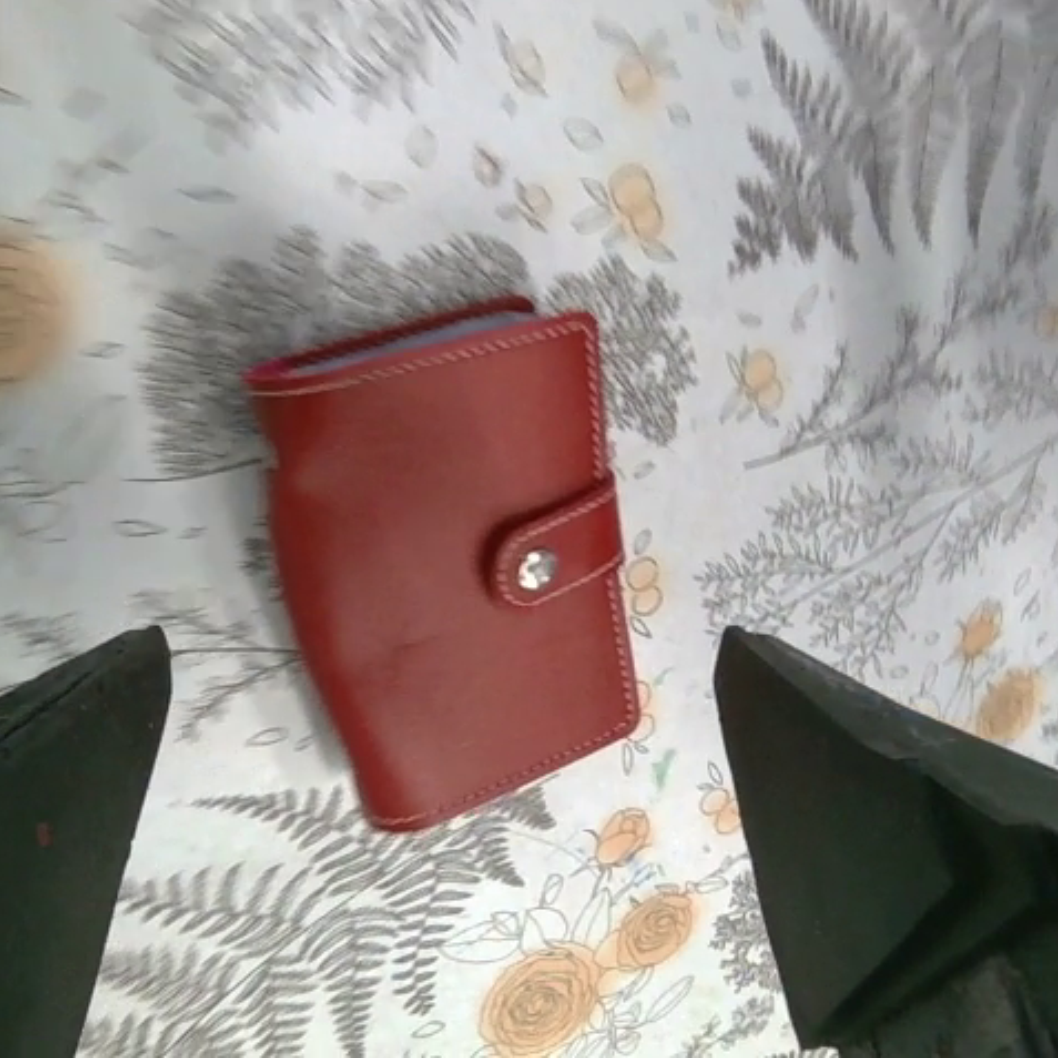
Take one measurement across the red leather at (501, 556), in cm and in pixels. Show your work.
True size ≈ 7.7 cm
Edges: (284, 594), (622, 536)
Size in pixels = sqrt((622 - 284)^2 + (594 - 536)^2) = 343 px
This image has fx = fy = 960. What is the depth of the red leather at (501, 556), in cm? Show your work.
Distance = focal length * true size / size in pixels = 960 * 7.7 / 343 = 21.6 cm
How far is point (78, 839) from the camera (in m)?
0.11
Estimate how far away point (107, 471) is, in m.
0.20
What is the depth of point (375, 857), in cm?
24.6
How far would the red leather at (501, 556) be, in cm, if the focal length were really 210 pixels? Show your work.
Distance = focal length * true size / size in pixels = 210 * 7.7 / 343 = 4.7 cm
